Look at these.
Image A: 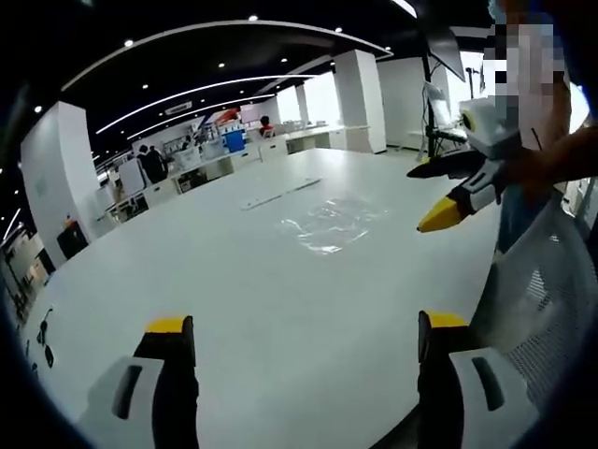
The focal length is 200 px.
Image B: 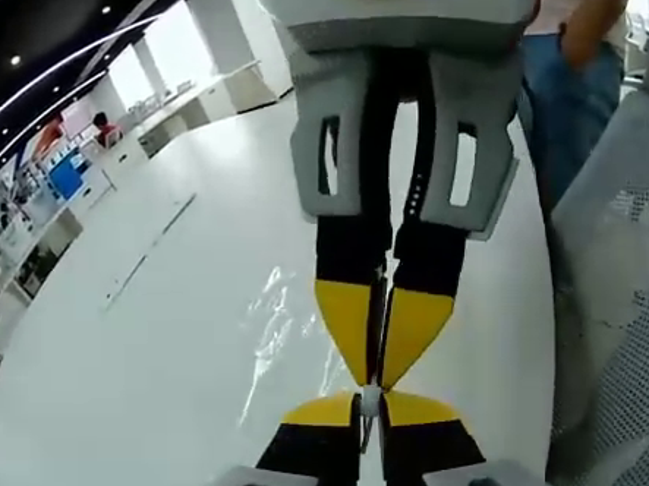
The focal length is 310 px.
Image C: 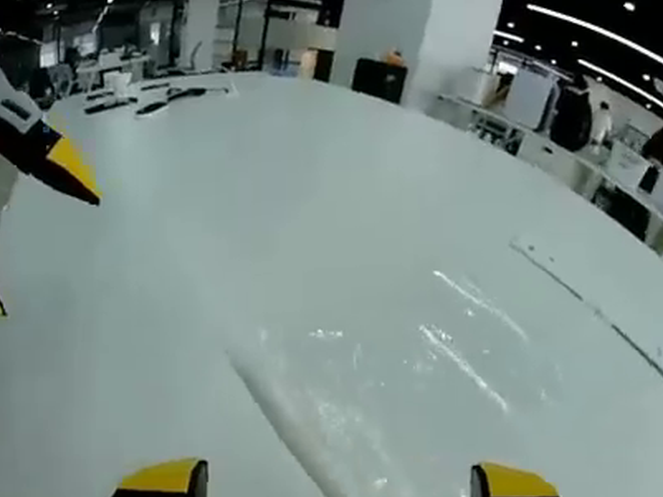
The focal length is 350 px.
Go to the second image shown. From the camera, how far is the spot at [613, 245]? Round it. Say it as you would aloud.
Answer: sixteen centimetres
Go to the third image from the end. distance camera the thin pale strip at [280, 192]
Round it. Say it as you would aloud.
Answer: sixty-six centimetres
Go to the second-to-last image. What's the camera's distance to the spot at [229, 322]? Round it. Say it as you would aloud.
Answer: thirty-one centimetres
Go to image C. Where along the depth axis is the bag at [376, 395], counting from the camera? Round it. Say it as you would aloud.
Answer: twenty-one centimetres
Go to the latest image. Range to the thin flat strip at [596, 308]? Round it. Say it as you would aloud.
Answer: thirty-five centimetres
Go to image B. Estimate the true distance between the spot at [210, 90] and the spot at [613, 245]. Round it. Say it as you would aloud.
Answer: three hundred seventy-five centimetres
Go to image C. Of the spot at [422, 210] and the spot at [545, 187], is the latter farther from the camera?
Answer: yes
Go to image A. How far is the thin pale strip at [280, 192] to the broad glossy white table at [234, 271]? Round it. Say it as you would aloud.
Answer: thirty-eight centimetres
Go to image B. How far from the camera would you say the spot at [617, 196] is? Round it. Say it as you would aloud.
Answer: sixteen centimetres
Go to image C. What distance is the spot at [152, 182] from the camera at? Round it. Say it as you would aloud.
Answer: forty-one centimetres
